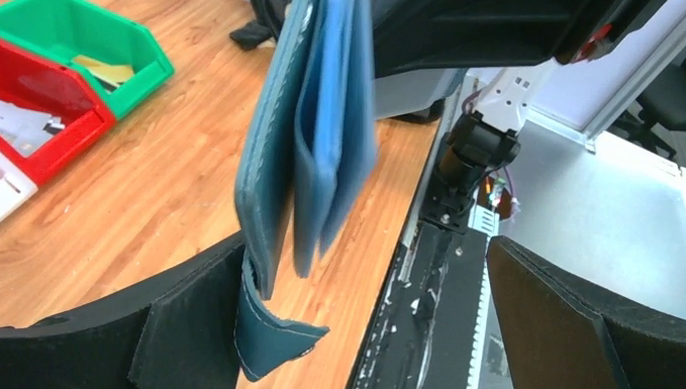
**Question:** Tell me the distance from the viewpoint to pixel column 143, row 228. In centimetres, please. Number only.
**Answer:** 49.6

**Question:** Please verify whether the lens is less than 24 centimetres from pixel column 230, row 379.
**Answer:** yes

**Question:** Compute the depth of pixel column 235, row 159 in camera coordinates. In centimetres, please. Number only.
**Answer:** 59.0

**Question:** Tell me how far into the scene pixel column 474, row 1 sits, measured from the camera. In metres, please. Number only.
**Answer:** 0.136

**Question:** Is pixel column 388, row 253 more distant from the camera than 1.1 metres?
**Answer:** no

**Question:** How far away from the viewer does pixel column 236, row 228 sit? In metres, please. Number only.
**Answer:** 0.523

